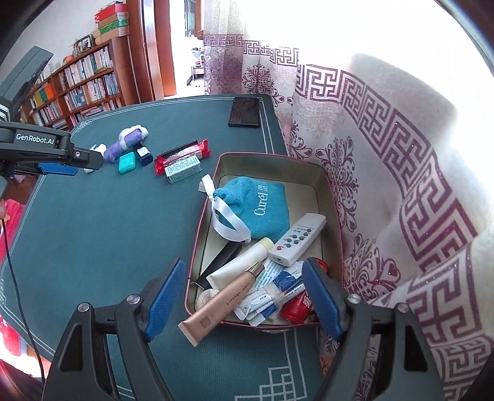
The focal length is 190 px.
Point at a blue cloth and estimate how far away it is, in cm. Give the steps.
Pixel: (258, 202)
Edge pixels: (237, 177), (286, 231)
Size in the image = √((286 − 237)² + (231 − 177)²) = 73 px
Real size ≈ 10.4 cm
Depth = focal length × real size ÷ size in the image = 190 × 10.4 ÷ 73 = 27.1 cm
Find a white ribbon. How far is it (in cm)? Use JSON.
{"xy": [240, 234], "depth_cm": 22.7}
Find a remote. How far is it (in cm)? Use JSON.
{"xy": [295, 241], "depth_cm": 23.8}
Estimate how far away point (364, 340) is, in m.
0.046
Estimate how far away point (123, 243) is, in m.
0.269
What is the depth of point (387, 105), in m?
0.110
